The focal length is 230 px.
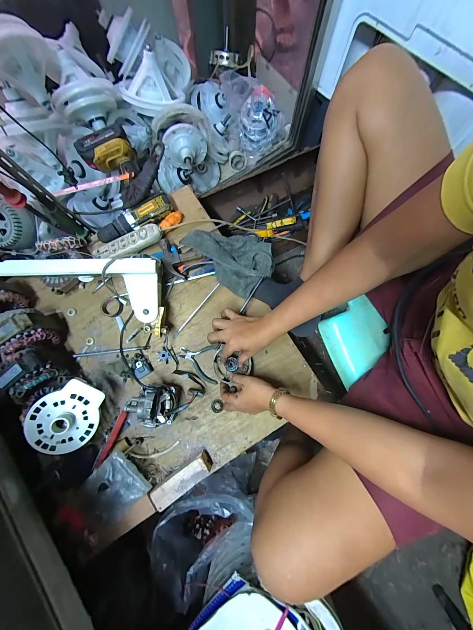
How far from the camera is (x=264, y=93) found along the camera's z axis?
72.7cm

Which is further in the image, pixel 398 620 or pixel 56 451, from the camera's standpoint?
pixel 398 620

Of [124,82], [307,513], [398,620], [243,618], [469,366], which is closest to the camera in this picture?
[469,366]

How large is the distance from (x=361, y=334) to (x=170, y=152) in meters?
0.68

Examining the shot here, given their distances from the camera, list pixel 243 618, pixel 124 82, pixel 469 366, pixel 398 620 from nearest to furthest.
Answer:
pixel 469 366
pixel 243 618
pixel 124 82
pixel 398 620

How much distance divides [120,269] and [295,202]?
697 mm

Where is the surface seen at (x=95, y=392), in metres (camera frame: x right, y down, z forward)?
(-0.279, 0.154, 0.460)

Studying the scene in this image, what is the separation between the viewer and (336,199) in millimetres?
400

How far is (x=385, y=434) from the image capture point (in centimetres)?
29.2

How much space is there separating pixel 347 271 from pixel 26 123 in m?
0.73

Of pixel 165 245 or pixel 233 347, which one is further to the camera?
pixel 165 245

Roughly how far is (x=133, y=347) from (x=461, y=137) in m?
0.88

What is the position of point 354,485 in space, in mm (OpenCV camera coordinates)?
(166, 240, 328)

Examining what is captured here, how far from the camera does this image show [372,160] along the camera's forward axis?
36.5 centimetres

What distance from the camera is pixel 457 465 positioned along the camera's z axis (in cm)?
23.0

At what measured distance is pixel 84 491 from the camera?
441 millimetres

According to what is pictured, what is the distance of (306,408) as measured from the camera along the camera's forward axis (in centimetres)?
37.2

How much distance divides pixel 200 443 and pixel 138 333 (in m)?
0.28

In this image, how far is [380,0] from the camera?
500 mm

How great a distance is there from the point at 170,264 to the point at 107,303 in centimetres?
18.4

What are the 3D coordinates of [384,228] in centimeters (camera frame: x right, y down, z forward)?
(18.9, -11.1, 29.7)

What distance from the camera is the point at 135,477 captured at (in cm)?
44.9
